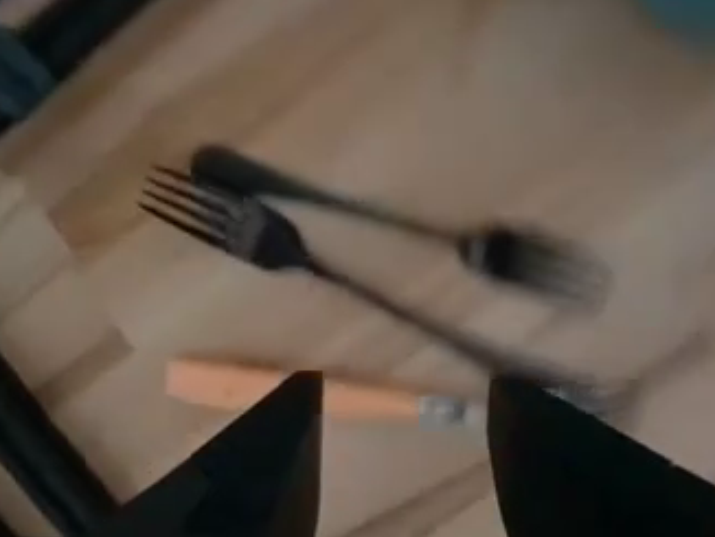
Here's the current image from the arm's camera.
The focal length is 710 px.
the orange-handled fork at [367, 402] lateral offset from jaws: left: 0.5 centimeters
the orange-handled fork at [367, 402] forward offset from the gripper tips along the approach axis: 17.4 centimeters
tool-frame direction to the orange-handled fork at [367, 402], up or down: down
